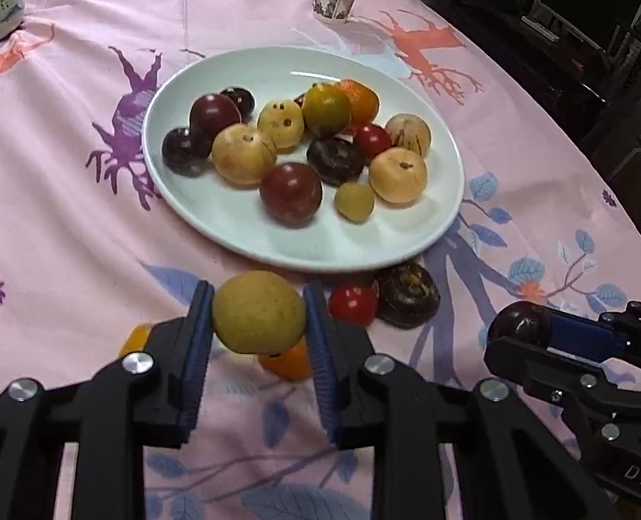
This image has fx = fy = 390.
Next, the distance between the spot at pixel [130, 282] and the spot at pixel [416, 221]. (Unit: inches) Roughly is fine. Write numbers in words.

eight inches

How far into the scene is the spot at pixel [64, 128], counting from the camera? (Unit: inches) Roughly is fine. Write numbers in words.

ten inches

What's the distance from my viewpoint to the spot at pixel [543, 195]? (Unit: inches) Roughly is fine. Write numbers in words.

thirteen inches

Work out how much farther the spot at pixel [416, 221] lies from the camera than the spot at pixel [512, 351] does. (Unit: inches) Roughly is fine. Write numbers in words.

six inches

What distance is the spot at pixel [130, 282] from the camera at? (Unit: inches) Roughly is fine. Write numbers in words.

eight inches

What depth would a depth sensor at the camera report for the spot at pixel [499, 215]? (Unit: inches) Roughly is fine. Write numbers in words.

thirteen inches

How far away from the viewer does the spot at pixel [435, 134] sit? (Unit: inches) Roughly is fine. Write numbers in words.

thirteen inches

